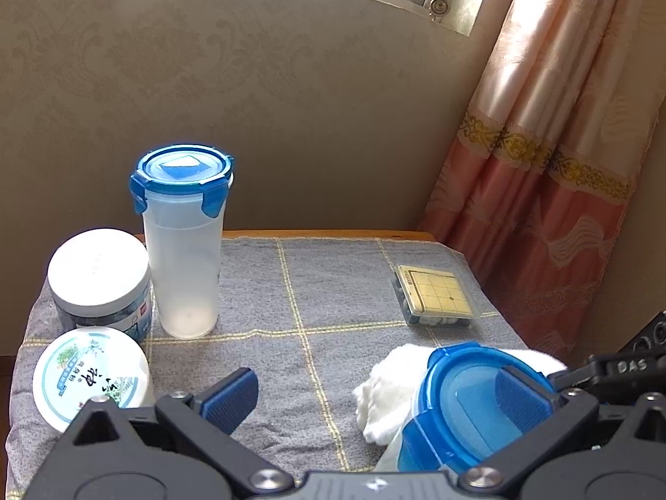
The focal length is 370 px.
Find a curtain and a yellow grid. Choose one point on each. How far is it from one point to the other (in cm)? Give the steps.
Curtain: at (552, 151), depth ~ 69.9 cm
Yellow grid: at (439, 293), depth ~ 44.2 cm
Gap in the image plane ~ 43.6 cm
Depth gap = 69.9 - 44.2 = 25.7 cm
Total distance = sqrt(gap in the image plane**2 + depth gap**2) = sqrt(43.6**2 + 25.7**2) = 50.6 cm
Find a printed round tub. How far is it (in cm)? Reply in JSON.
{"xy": [91, 372], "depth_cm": 19.2}
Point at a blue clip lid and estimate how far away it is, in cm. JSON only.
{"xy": [466, 413], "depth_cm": 14.1}
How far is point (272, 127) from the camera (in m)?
0.584
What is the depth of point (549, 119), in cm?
62.8
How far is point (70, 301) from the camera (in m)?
0.209
